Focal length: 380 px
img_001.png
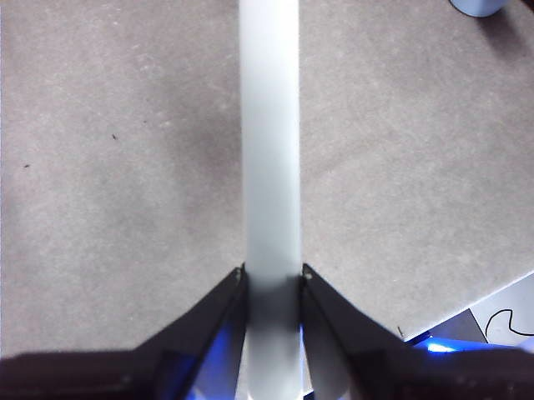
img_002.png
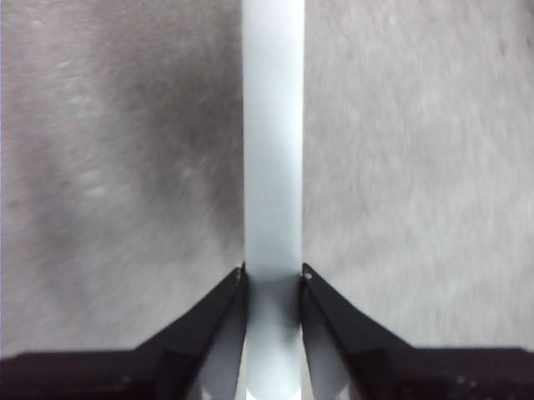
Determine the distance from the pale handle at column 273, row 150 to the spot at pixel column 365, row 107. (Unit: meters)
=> 0.166
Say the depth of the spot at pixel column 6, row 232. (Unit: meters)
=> 0.209
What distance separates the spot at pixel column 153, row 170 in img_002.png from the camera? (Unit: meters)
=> 0.228
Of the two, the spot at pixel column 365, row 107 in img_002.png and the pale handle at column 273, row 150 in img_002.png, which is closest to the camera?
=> pale handle at column 273, row 150 in img_002.png
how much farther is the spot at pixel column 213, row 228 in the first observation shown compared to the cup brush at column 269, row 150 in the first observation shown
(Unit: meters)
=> 0.191
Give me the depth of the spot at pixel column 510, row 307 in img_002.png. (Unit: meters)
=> 0.256
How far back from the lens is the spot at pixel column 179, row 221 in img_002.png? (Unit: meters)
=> 0.226
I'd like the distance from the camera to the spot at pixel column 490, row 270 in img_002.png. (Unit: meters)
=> 0.257
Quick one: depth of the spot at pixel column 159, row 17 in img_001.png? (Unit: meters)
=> 0.348
